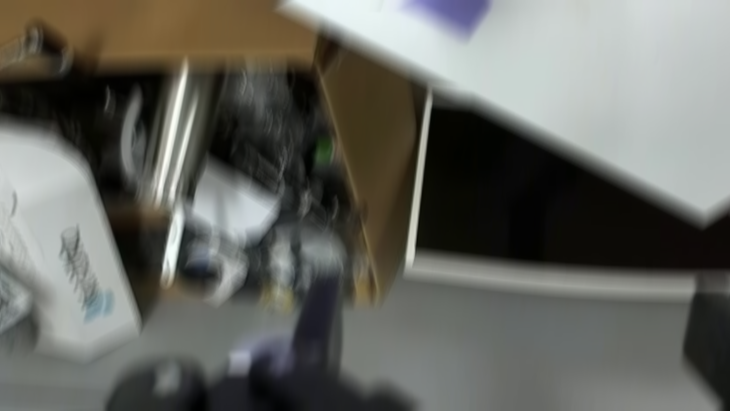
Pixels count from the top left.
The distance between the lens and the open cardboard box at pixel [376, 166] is 42.0 inches.
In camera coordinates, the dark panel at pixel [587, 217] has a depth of 42.8 inches.
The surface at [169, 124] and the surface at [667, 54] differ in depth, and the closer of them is the surface at [667, 54].
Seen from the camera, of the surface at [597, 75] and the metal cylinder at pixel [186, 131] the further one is the metal cylinder at pixel [186, 131].
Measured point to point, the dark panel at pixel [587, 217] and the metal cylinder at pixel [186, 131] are 26.1 inches apart.
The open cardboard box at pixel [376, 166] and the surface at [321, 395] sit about 38.1 inches from each other.
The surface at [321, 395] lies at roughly 4.1 inches from the camera.
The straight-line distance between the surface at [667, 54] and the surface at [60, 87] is 31.1 inches.
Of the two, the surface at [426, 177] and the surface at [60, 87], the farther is the surface at [426, 177].
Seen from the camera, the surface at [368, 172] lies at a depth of 40.8 inches.
